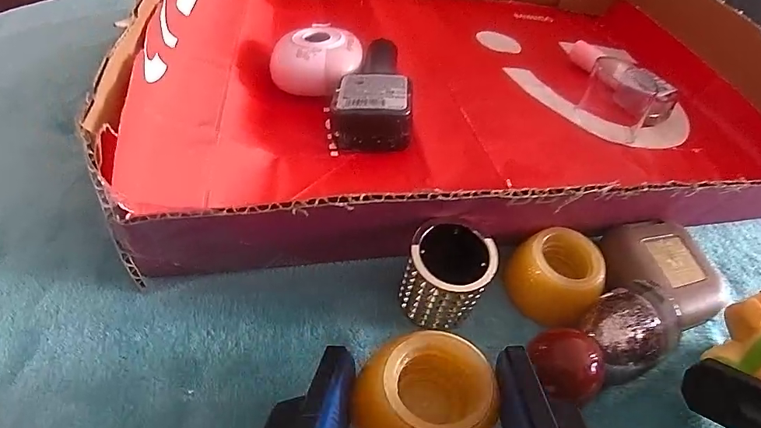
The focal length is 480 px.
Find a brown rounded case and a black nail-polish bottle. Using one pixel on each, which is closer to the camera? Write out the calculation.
Brown rounded case: at (664, 260), depth ~ 16.8 cm
Black nail-polish bottle: at (370, 104), depth ~ 19.1 cm
Depths: 16.8 < 19.1
Closer: brown rounded case
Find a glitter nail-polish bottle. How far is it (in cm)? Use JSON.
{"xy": [633, 338], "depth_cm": 13.6}
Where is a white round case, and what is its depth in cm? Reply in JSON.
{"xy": [314, 57], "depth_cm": 21.0}
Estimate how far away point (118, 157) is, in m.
0.112
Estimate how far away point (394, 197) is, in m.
0.132
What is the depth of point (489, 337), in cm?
15.6
